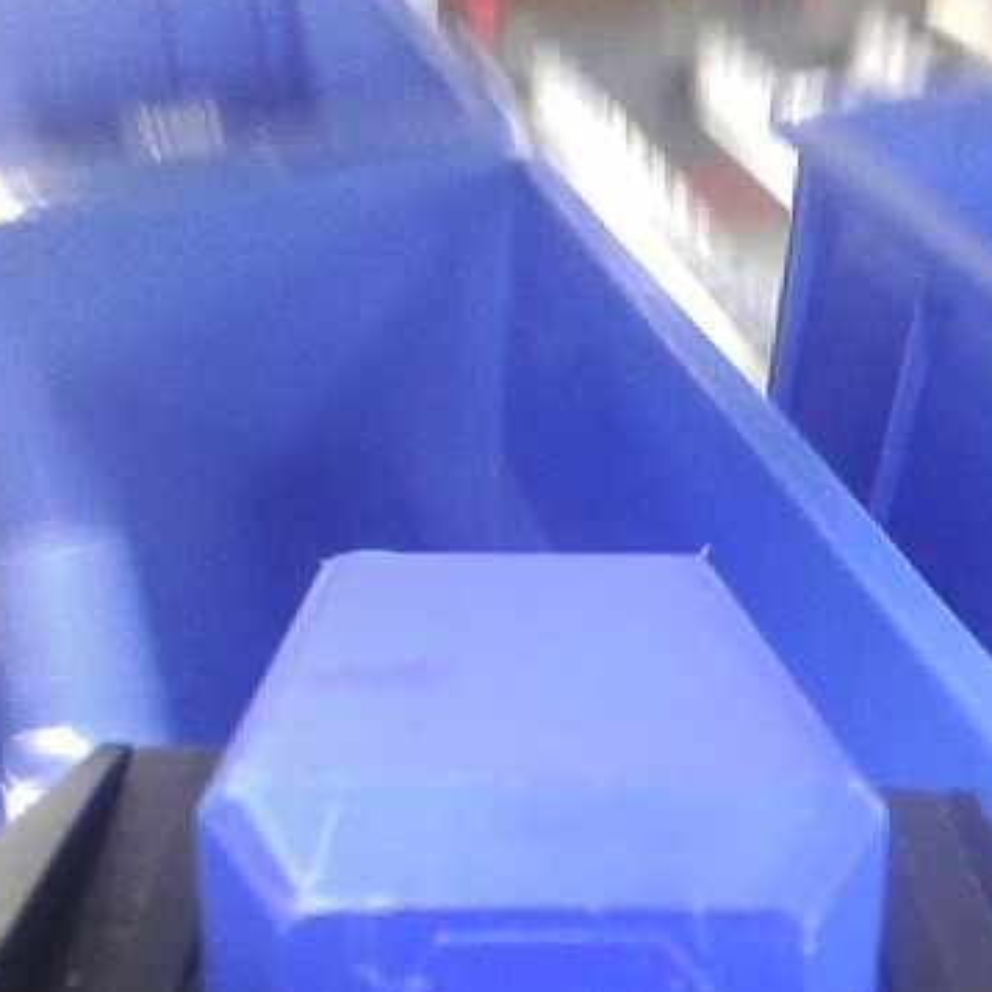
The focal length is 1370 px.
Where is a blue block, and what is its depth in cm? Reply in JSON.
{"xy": [541, 840], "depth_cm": 8.4}
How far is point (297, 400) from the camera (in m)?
0.646
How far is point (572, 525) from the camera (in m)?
0.617
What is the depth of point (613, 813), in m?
0.086
